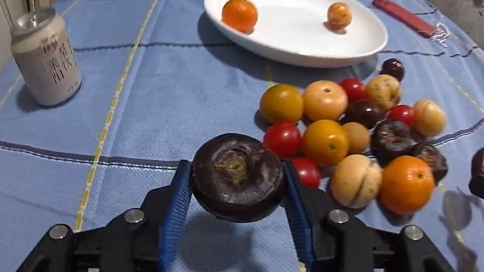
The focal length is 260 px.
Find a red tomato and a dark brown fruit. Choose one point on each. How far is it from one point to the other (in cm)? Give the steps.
Red tomato: pixel (282, 138), depth: about 18.8 cm
Dark brown fruit: pixel (238, 184), depth: about 10.0 cm
Offset in the image plane: about 3.4 cm
Depth offset = 18.8 - 10.0 = 8.8 cm
Distance = sqrt(offset in the image plane^2 + depth offset^2) = sqrt(3.4^2 + 8.8^2) = 9.4 cm
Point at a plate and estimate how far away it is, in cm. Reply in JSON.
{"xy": [289, 32], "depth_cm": 32.9}
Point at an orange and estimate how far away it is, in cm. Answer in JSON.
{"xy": [406, 188], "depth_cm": 14.8}
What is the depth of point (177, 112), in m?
0.231
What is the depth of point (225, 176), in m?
0.103
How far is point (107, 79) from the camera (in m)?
0.259
